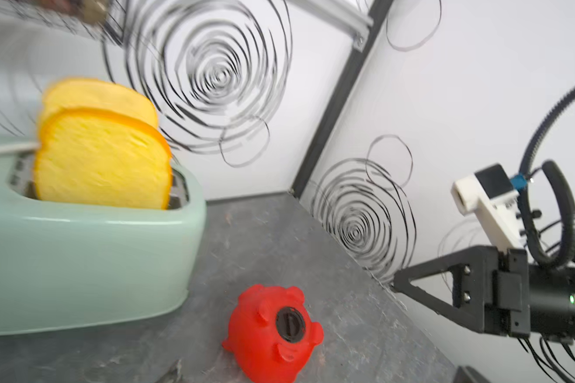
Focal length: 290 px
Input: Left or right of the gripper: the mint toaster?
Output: The answer is left.
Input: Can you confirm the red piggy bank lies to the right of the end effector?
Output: no
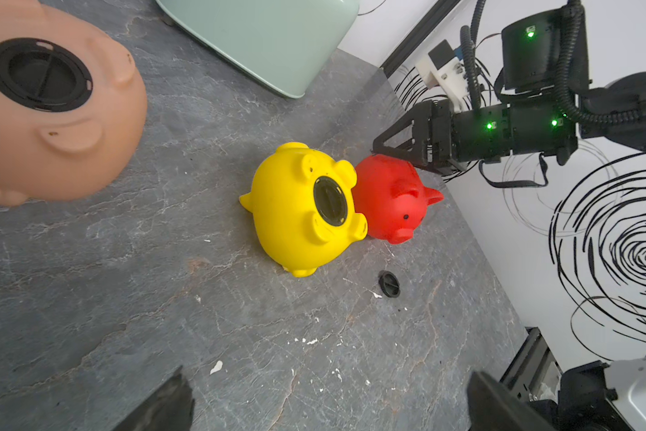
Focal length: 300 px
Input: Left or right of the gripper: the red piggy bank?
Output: The answer is right.
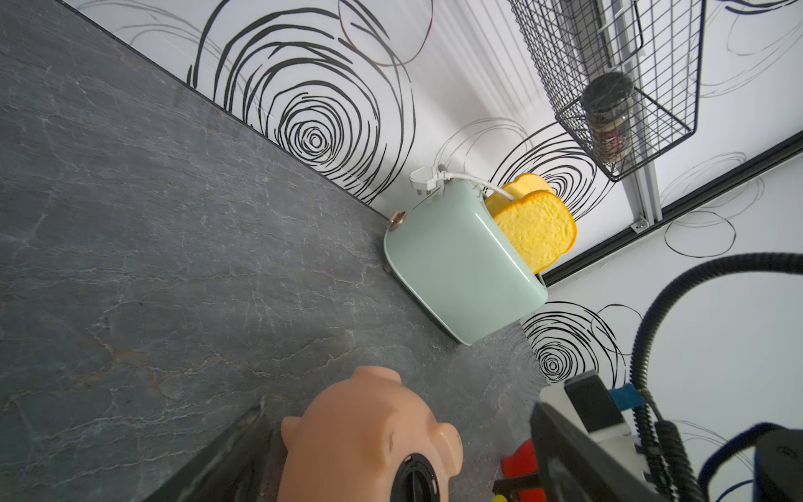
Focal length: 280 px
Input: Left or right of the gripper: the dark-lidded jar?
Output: The answer is right.
